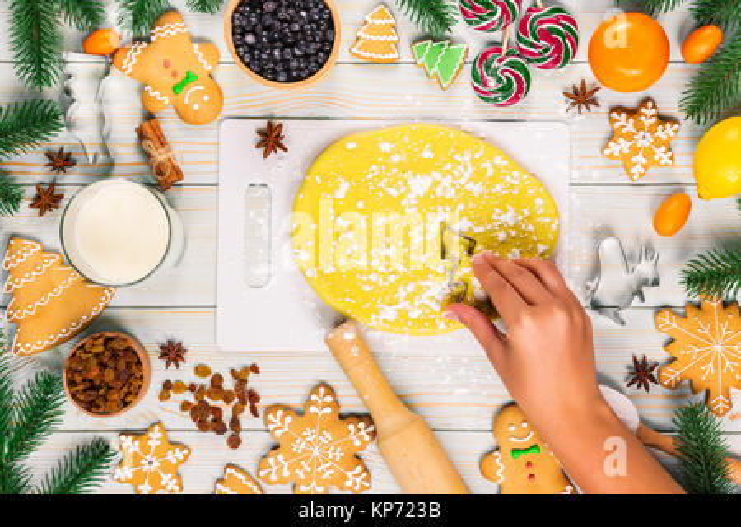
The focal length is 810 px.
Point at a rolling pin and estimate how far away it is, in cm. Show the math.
Position in the image: (396, 422)
Endpoints: (335, 330), (442, 493)
Span in the image = sqrt((442 - 335)^2 + (493 - 330)^2) = 195 px
Actual span: about 15.4 cm
Distance from the camera = focal length * actual span / span in the image = 810 * 15.4 / 195 = 64.0 cm
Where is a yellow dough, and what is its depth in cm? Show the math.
Position in the image: (412, 223)
Endpoints: (293, 249), (550, 196)
Span in the image = sqrt((550 - 293)^2 + (249 - 196)^2) = 262 px
Actual span: about 21.1 cm
Distance from the camera = focal length * actual span / span in the image = 810 * 21.1 / 262 = 65.2 cm
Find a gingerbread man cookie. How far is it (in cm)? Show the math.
Position in the image: (175, 71)
Endpoints: (149, 43), (214, 117)
Span in the image = sqrt((214 - 149)^2 + (117 - 43)^2) = 98 px
Actual span: about 7.9 cm
Distance from the camera = focal length * actual span / span in the image = 810 * 7.9 / 98 = 65.3 cm
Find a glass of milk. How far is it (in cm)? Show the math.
Position in the image: (119, 233)
Endpoints: (61, 229), (183, 236)
Span in the image = sqrt((183 - 61)^2 + (236 - 229)^2) = 122 px
Actual span: about 9.2 cm
Distance from the camera = focal length * actual span / span in the image = 810 * 9.2 / 122 = 61.1 cm
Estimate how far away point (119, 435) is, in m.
0.655
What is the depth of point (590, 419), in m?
0.598
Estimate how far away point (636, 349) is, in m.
0.658
